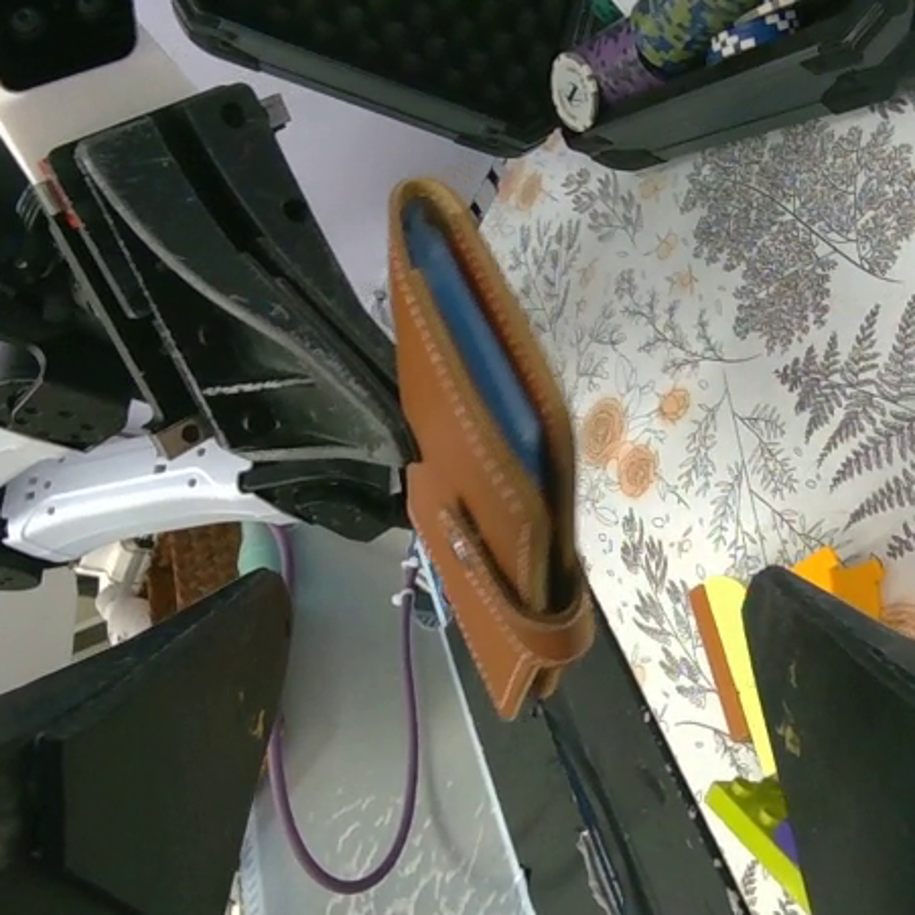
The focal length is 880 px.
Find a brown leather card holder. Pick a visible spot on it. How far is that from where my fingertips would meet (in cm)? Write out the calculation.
Where the fingertips would meet: pixel (516, 581), depth: about 14.9 cm
Brown leather card holder: pixel (491, 522), depth: about 17.1 cm
Ahead = object depth - fingertip depth = 17.1 - 14.9 = 2.2 cm
Right of the fingertips: about -0.5 cm
Down from the fingertips: about -0.9 cm
Straight-line distance = sqrt(ahead^2 + right^2 + down^2) = sqrt(2.2^2 + (-0.5)^2 + (-0.9)^2) = 2.4 cm
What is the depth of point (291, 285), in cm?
24.5
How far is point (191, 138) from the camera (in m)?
0.248
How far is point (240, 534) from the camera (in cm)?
87.9
